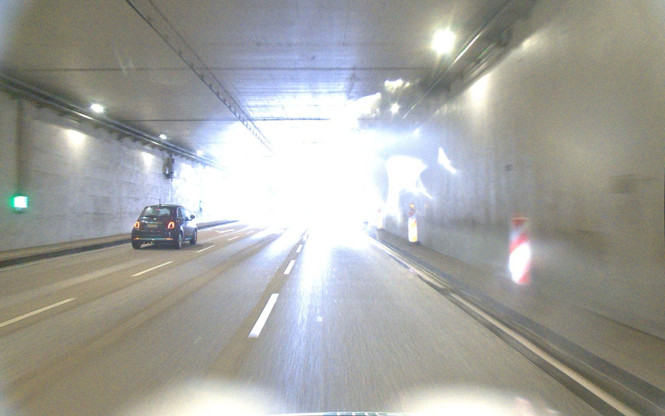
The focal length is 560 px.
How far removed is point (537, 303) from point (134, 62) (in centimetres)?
1173

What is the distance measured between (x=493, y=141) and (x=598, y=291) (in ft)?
16.1

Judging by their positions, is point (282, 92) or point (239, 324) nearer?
point (239, 324)

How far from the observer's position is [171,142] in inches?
1280

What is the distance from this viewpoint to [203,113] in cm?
2298

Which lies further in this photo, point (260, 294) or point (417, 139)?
point (417, 139)

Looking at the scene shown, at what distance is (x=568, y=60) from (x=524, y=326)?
371cm

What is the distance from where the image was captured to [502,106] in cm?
1117

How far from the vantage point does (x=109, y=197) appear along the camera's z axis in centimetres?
2337

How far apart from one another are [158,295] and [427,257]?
742 cm

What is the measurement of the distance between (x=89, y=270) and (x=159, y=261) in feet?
6.76

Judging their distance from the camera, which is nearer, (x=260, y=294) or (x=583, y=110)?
(x=583, y=110)

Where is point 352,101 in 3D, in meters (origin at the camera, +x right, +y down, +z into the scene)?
(0.54, -3.72, 21.25)

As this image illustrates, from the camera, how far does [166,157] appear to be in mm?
32325

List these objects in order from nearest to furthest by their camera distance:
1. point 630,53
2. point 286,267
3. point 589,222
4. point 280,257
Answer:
point 630,53 → point 589,222 → point 286,267 → point 280,257

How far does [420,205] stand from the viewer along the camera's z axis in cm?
2088

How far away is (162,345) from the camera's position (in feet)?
20.0

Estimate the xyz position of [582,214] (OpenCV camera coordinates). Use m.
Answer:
(3.45, 0.14, 7.88)

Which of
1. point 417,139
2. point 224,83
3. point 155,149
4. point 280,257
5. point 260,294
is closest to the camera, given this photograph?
point 260,294

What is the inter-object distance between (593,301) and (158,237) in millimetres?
13775

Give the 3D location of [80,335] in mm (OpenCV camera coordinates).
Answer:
(-3058, 1484, 6653)

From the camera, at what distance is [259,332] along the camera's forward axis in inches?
262

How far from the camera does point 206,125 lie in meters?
26.2
